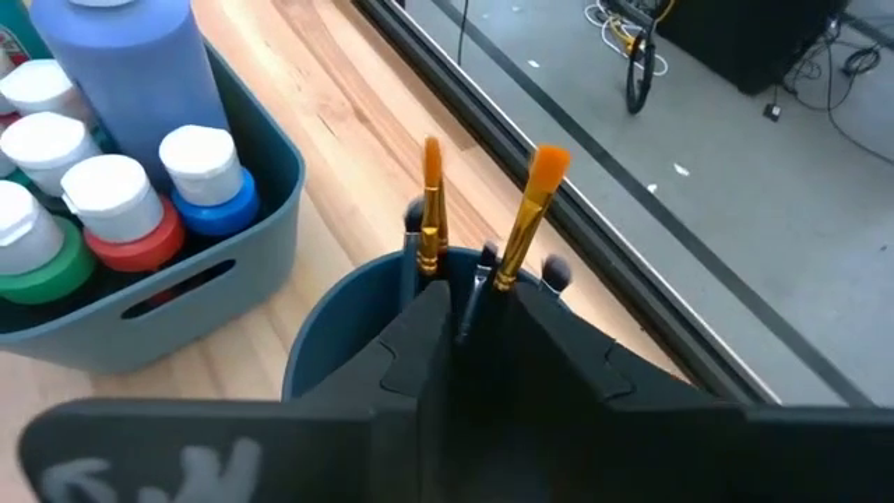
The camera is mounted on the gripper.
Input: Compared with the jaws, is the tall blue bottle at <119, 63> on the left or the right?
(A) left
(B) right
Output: A
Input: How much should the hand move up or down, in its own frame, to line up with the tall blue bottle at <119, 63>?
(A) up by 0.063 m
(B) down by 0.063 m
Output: A
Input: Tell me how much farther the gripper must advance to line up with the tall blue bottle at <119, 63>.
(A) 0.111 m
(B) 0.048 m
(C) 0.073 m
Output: C
